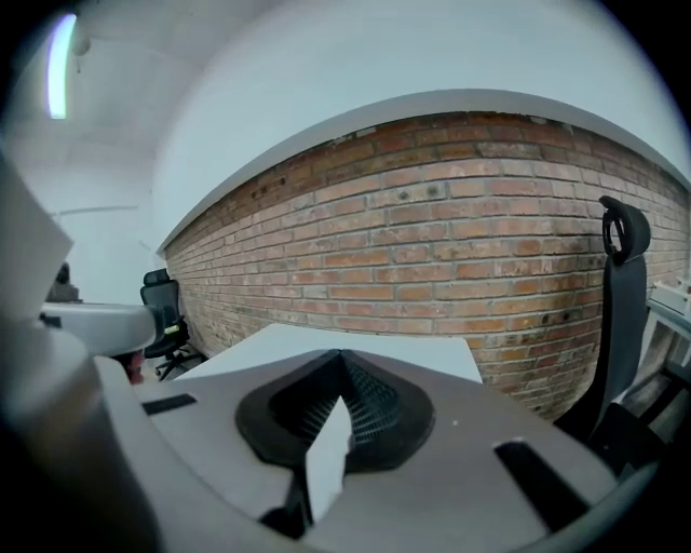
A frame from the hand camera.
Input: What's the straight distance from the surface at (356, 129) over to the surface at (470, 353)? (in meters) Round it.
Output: Roughly 0.72m.
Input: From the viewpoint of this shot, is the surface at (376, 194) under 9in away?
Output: No.
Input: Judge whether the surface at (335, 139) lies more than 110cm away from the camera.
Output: No.
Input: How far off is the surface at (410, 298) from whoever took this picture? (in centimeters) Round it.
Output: Roughly 48cm.
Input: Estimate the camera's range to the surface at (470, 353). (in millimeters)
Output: Roughly 355mm.
